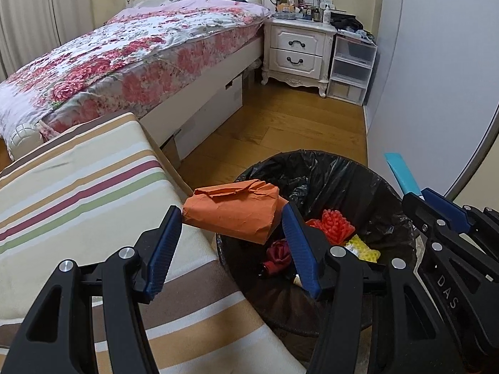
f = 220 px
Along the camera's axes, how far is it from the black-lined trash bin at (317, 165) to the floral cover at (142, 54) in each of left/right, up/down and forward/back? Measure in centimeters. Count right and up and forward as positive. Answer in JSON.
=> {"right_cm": -43.3, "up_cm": 35.3, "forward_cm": 31.1}
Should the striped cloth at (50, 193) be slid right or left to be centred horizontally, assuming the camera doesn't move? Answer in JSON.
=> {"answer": "right"}
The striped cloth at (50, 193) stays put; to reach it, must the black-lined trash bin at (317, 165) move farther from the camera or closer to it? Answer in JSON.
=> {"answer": "closer"}
